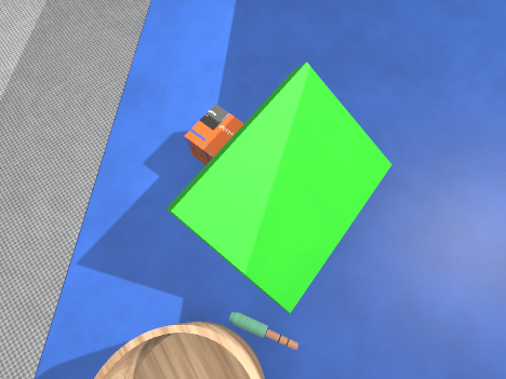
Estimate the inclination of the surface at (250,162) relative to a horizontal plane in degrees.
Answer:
30 deg
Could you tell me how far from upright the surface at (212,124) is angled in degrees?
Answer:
90 deg
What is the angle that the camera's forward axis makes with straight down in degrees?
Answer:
19 deg
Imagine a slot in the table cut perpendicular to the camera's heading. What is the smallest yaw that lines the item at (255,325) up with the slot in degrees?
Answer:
23 deg
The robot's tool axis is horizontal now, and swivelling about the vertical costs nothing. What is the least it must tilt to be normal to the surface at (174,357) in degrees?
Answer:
90 deg
